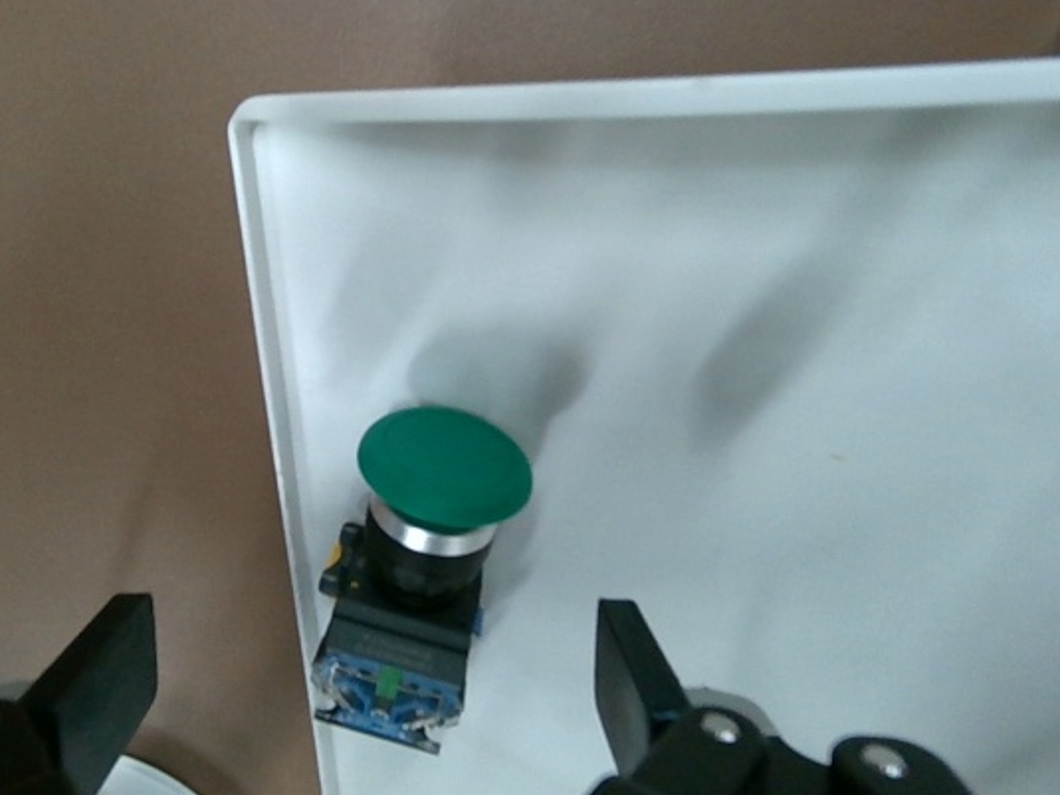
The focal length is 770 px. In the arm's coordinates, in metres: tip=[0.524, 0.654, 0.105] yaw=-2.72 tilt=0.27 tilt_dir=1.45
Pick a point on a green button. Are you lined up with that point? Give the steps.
Green button: pixel (424, 552)
Spot straight below the gripper: (399, 560)
Error right in the picture: about 0.006 m
Error up in the picture: about 0.003 m
Picture right, in the arm's axes = (cos(yaw), sin(yaw)) = (cos(-2.72), sin(-2.72)) = (-0.912, -0.409)
Picture up, in the arm's axes = (-sin(yaw), cos(yaw)) = (0.409, -0.912)
Move = error right * picture right + error up * picture up = 0.006 * (-0.912, -0.409) + 0.003 * (0.409, -0.912) = (-0.004, -0.005) m
Target = tip + move = (0.524, 0.654) + (-0.004, -0.005) = (0.520, 0.649) m
Length of the move = sqrt((-0.004)^2 + (-0.005)^2) = 0.006 m
Lined up (within 0.02 m)? 0.006 < 0.02, so yes
